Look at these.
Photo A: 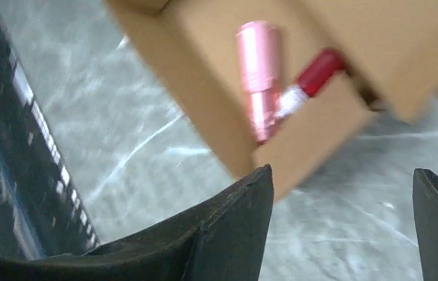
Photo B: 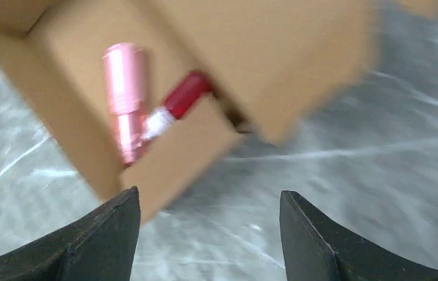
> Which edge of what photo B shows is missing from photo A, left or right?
right
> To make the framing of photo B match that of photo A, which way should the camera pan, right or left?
left
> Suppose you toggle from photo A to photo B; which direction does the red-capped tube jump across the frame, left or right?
left
